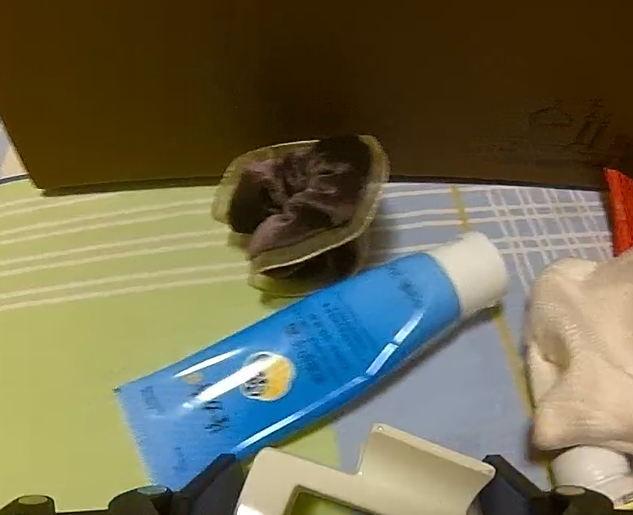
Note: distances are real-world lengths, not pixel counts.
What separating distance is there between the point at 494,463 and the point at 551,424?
0.131ft

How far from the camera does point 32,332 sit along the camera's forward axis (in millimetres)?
195

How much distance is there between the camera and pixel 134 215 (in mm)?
227

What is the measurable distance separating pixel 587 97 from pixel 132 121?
179 millimetres

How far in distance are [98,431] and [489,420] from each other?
0.138m

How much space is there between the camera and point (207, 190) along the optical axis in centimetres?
23.4

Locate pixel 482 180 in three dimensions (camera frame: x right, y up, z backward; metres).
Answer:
(0.075, 0.037, -0.242)

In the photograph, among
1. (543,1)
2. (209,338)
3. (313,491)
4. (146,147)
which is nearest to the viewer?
(313,491)

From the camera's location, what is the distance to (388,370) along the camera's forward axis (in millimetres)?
173

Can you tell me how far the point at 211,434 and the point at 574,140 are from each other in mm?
187

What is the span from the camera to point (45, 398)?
0.587 ft

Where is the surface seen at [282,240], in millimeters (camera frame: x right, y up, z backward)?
(-11, 6, -176)

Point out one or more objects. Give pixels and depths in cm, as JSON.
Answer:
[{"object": "small white bottle", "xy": [593, 464], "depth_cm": 14.7}]

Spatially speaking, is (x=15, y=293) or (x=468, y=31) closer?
(x=468, y=31)

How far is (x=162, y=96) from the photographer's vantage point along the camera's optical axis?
19.4 centimetres

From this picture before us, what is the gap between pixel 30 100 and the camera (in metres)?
0.187

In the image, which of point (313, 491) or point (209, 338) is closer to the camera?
point (313, 491)

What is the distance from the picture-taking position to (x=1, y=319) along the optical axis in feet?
0.649
